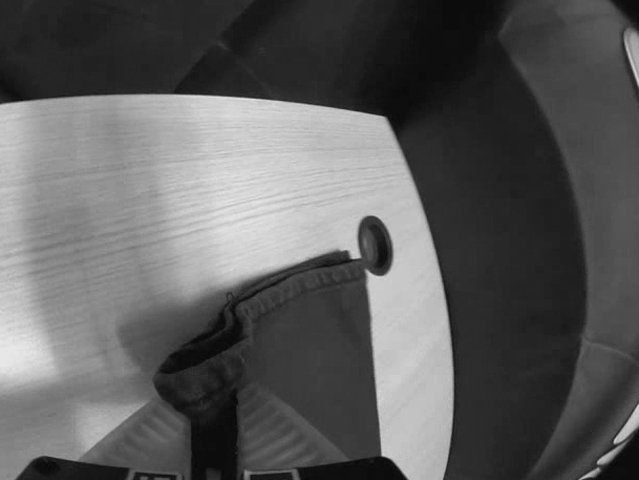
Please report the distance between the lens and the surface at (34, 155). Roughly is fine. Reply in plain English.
Looks like 111 millimetres.
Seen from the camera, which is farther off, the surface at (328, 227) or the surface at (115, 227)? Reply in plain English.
The surface at (328, 227), I'd say.
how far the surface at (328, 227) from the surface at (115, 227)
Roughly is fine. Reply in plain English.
I get 156 millimetres.
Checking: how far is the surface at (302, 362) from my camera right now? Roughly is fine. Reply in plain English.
About 195 millimetres.
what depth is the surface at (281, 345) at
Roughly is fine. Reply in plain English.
About 185 millimetres from the camera.
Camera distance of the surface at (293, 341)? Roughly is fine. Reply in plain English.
Maybe 193 millimetres.
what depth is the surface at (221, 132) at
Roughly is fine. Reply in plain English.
About 199 millimetres from the camera.
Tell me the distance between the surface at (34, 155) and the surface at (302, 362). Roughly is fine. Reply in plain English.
Roughly 200 millimetres.
